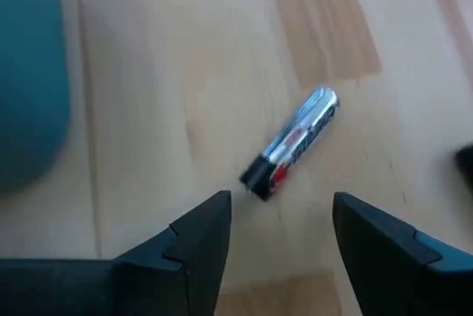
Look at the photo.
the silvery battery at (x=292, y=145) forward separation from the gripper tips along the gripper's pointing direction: 12mm
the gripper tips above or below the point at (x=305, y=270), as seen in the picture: above
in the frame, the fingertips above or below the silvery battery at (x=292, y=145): below
